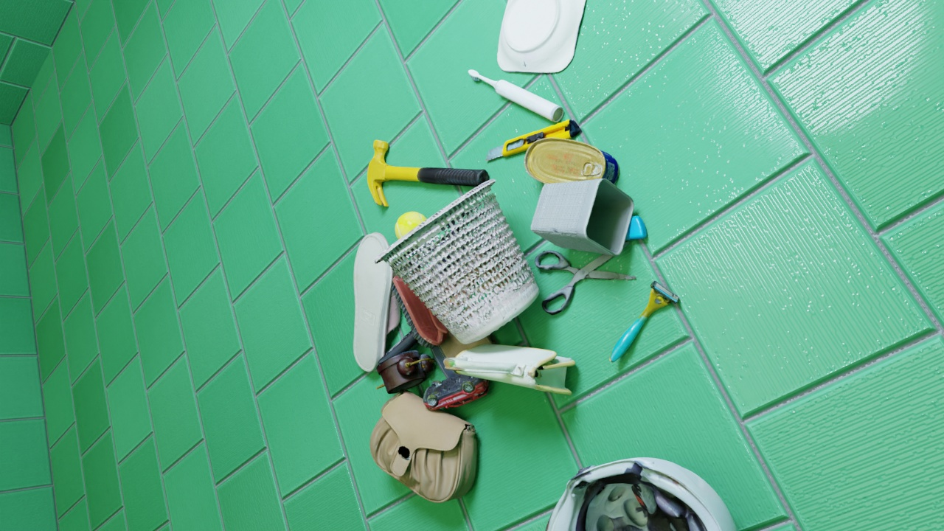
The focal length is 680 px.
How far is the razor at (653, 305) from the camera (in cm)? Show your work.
Edges: (610, 360), (676, 295)
True size across the view ≈ 13.2 cm
Apparent size = √((676 − 610)² + (360 − 295)²) = 93 px
Depth = focal length × true size ÷ apparent size = 680 × 13.2 ÷ 93 = 96.5 cm
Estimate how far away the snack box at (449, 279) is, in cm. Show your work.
Edges: (454, 228), (454, 331)
True size across the view ≈ 18.3 cm
Apparent size = 331 − 228 = 103 px
Depth = focal length × true size ÷ apparent size = 680 × 18.3 ÷ 103 = 120.8 cm
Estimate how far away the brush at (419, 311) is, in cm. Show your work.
Edges: (392, 280), (444, 339)
True size across the view ≈ 13.6 cm
Apparent size = √((444 − 392)² + (339 − 280)²) = 79 px
Depth = focal length × true size ÷ apparent size = 680 × 13.6 ÷ 79 = 117.1 cm
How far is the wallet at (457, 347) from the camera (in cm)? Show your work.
Edges: (444, 373), (488, 337)
True size across the view ≈ 9.8 cm
Apparent size = √((488 − 444)² + (373 − 337)²) = 57 px
Depth = focal length × true size ÷ apparent size = 680 × 9.8 ÷ 57 = 116.9 cm
